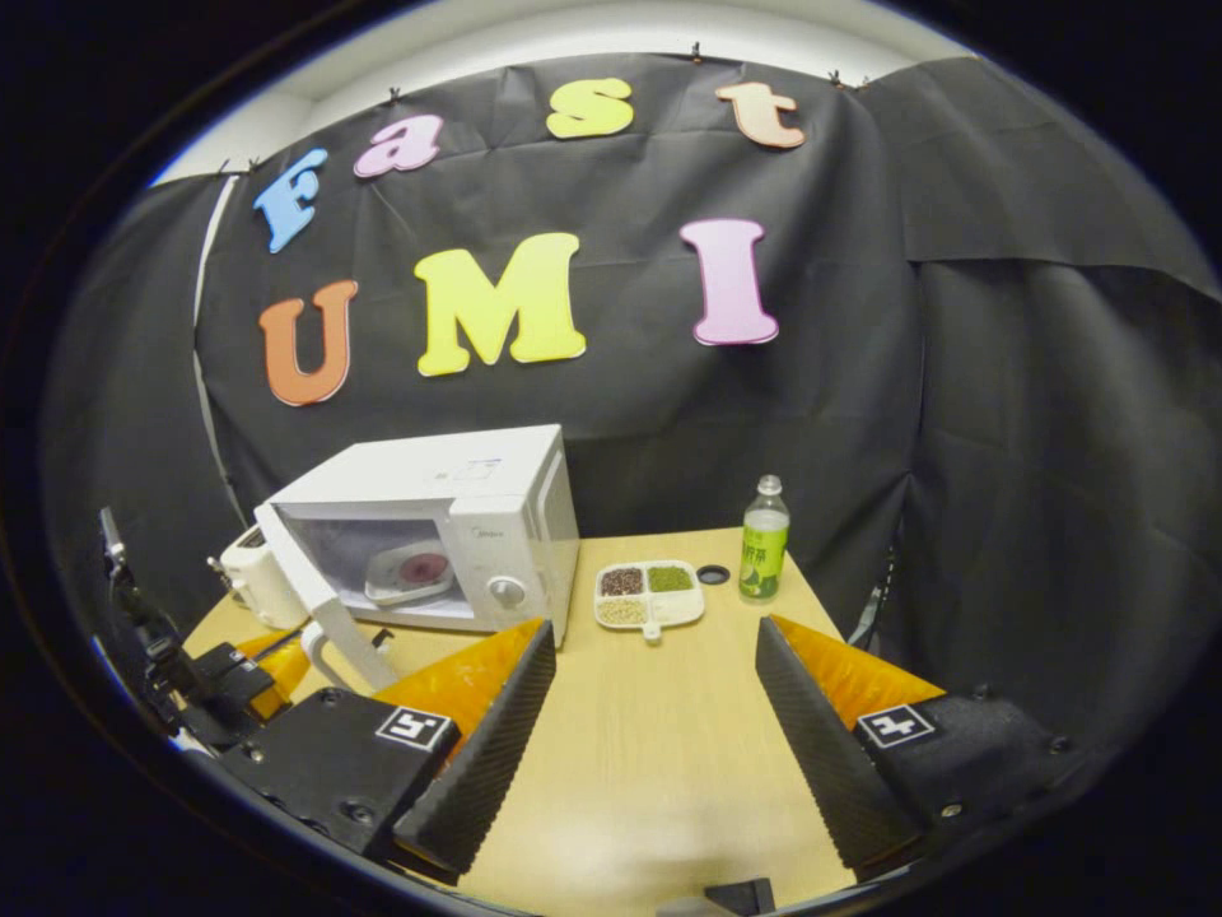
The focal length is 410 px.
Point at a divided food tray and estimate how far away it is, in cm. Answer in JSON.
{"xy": [633, 606], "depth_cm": 56.0}
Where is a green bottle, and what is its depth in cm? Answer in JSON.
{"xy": [769, 513], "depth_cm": 51.9}
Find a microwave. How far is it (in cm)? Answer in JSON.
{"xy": [418, 536], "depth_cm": 59.9}
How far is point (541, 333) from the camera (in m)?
0.75
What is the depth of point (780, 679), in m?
0.11
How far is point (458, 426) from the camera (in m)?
0.79
